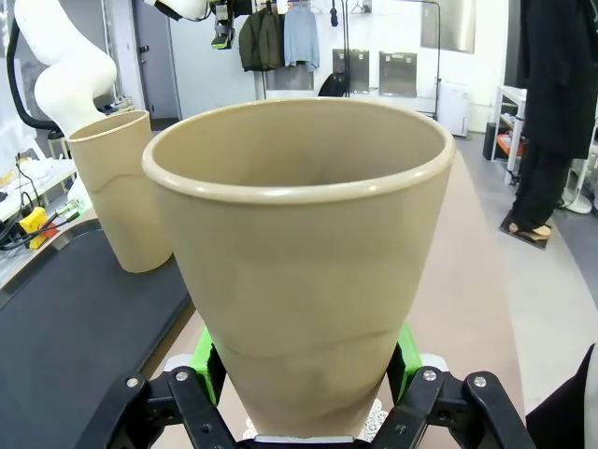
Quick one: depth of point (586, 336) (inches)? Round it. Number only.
45
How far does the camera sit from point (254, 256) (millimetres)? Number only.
66
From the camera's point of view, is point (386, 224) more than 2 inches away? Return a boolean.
True
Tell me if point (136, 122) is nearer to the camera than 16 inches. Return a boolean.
True
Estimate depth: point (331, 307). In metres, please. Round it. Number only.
0.07
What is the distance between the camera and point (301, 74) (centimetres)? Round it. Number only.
366
